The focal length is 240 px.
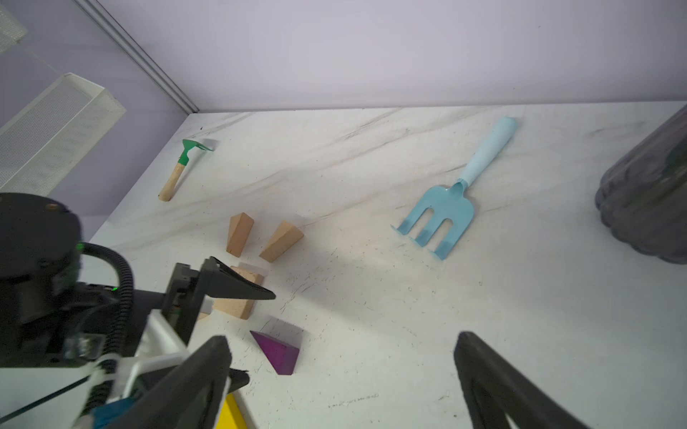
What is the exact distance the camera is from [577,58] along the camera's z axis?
0.298 m

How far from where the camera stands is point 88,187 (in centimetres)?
63.1

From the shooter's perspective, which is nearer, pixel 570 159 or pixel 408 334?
pixel 408 334

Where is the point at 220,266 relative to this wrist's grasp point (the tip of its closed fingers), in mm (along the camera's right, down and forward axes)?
(-118, 1, 144)

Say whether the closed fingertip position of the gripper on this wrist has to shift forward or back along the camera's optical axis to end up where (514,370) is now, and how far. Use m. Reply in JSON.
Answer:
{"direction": "back", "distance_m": 0.023}

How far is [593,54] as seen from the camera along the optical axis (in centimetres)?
28.8

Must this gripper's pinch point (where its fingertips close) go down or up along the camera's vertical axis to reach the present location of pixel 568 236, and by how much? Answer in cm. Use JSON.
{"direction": "up", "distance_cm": 2.6}

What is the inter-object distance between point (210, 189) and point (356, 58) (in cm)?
39.2

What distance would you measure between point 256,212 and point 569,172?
449 mm

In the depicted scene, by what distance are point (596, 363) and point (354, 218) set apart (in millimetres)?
269

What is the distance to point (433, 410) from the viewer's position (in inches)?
8.70

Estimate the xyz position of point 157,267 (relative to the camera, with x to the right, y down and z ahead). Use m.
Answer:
(-0.355, 0.104, 0.469)

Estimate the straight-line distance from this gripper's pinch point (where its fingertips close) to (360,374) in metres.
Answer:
0.197

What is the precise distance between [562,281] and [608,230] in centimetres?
6.8

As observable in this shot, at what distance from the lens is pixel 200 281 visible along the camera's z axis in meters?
0.223

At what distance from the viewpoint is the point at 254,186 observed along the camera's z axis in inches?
18.93

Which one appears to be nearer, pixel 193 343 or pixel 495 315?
pixel 495 315

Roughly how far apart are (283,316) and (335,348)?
0.274ft

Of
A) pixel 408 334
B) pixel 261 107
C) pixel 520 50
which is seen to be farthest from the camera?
pixel 261 107

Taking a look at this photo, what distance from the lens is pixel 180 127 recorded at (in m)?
0.770

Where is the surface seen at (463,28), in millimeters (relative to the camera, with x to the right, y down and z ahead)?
(167, -229, 324)

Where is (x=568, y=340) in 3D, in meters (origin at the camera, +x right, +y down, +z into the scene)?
(0.201, 0.106, 0.211)

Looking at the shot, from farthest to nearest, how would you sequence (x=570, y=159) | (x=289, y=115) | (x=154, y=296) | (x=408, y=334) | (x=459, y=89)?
(x=289, y=115), (x=459, y=89), (x=570, y=159), (x=408, y=334), (x=154, y=296)

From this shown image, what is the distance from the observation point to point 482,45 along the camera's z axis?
330 mm

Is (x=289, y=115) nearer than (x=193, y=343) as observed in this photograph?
No

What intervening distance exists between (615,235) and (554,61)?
8.61 inches

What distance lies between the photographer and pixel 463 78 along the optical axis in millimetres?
374
